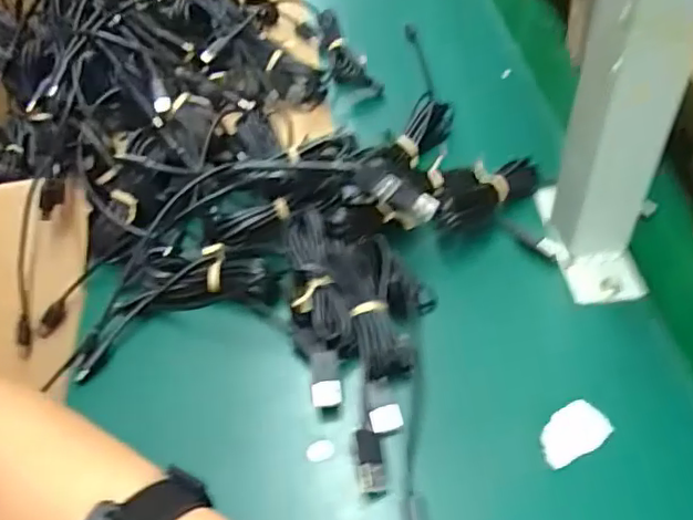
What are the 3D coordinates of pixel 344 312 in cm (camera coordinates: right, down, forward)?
(-0.1, 3.0, 37.2)

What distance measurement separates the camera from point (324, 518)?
32.1cm

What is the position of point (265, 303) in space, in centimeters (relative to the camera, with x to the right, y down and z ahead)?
(-5.0, 2.7, 40.3)

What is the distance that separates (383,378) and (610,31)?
0.21 meters

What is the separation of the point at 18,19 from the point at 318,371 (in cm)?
34.3

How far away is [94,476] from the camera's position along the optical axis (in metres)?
0.30

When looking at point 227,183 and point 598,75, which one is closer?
point 598,75

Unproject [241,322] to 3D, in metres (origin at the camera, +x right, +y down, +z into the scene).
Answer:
(-0.064, 0.038, 0.405)

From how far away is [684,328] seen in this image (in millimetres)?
424

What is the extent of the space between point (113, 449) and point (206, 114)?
24.6 cm

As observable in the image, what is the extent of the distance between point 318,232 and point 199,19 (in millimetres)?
219

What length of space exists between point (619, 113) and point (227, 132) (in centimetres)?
26.8

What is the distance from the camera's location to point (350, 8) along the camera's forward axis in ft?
5.02

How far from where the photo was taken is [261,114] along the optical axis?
0.48m

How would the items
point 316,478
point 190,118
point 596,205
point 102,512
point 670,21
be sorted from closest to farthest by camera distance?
point 102,512 → point 670,21 → point 316,478 → point 596,205 → point 190,118

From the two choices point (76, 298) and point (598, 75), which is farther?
point (76, 298)

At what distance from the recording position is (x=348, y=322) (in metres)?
0.37

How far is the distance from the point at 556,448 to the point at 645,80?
0.617 ft

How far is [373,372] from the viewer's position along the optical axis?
14.29 inches

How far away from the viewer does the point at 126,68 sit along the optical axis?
44.8 centimetres

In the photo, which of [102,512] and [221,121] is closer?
[102,512]

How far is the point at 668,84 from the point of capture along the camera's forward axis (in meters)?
0.32

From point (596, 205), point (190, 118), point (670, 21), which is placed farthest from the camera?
point (190, 118)
